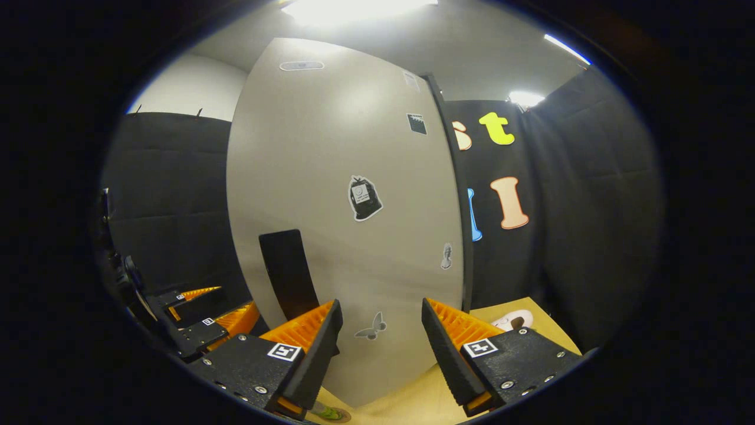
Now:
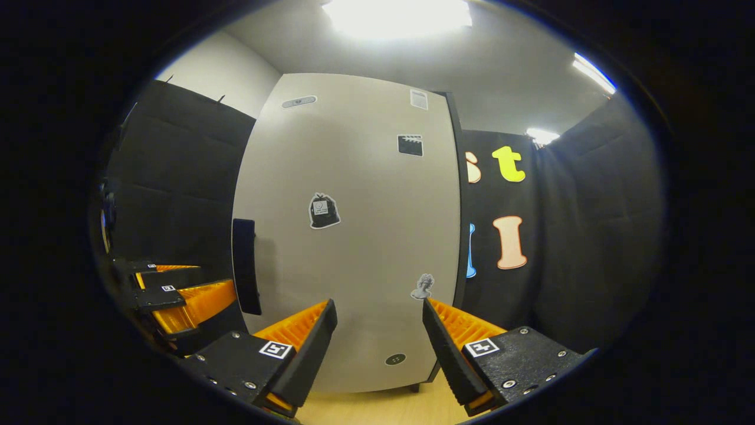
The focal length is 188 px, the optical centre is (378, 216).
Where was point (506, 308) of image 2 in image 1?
[517, 266]
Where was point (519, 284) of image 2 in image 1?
[526, 241]
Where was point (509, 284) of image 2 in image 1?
[516, 242]
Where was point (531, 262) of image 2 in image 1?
[533, 220]
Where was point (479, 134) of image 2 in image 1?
[463, 103]
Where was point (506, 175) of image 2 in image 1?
[496, 139]
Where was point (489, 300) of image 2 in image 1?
[499, 260]
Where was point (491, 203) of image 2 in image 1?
[485, 167]
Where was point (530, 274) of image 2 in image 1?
[534, 231]
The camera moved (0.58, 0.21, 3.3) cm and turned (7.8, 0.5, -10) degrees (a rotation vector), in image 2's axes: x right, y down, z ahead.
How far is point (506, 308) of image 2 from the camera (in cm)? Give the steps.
In image 1: (517, 266)
Lens distortion: too large to triangulate
Depth ≈ 66.2 cm
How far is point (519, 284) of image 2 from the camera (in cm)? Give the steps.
In image 1: (526, 241)
Lens distortion: too large to triangulate
Depth ≈ 68.1 cm
